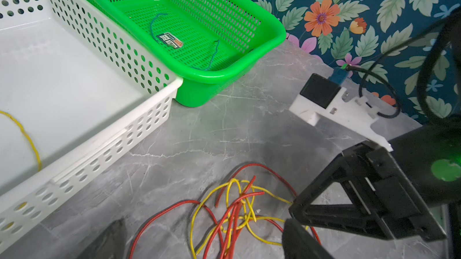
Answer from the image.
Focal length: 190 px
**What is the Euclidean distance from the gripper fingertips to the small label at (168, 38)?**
I estimate 403 mm.

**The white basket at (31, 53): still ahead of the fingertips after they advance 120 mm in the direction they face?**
yes

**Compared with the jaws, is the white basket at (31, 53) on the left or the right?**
Should be left.

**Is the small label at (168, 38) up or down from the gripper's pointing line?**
You'd move up.

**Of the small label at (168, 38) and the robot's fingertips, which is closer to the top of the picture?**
The small label at (168, 38) is closer to the top edge than the robot's fingertips.

